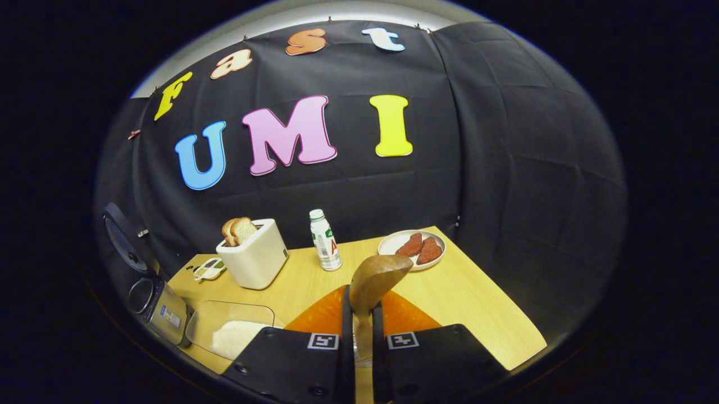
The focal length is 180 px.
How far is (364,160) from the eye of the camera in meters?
0.707

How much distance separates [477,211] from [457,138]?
42.7 cm

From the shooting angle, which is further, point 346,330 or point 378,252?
point 378,252

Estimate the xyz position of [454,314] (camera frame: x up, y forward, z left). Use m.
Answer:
(-0.248, 0.270, -0.189)

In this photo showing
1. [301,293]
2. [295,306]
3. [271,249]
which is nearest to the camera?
[295,306]

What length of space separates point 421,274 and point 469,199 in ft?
1.870

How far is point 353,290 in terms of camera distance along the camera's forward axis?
10.5 centimetres

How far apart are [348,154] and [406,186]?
0.297m

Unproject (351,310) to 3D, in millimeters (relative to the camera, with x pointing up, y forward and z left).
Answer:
(-75, 100, 7)

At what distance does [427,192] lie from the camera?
0.803 m

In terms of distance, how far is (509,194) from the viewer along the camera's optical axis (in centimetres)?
58.0

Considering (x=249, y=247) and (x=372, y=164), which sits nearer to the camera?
(x=249, y=247)

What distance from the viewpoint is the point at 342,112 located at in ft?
2.073

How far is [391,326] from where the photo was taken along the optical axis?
7.8 cm

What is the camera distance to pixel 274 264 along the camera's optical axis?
19.61 inches

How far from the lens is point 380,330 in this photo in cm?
7.5

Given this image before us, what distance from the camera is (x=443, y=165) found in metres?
0.781

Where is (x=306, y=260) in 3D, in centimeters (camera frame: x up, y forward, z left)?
(-20.6, 58.4, 19.1)

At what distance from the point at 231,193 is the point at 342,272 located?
0.587 metres

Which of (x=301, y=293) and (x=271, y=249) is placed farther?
(x=271, y=249)

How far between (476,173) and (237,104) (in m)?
1.149

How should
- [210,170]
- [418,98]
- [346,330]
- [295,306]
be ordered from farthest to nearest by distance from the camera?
[418,98], [210,170], [295,306], [346,330]

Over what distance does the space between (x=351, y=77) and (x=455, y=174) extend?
0.720 metres
